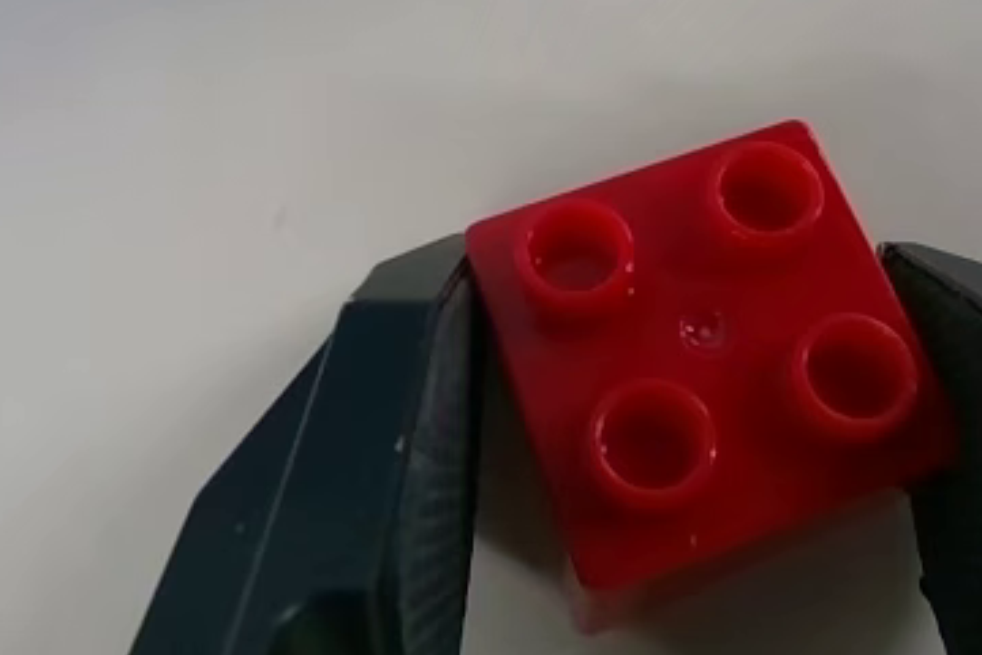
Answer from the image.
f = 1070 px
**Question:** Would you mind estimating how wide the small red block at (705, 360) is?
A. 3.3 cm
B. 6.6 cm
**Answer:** A

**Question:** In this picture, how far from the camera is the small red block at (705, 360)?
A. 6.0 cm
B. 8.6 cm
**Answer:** B

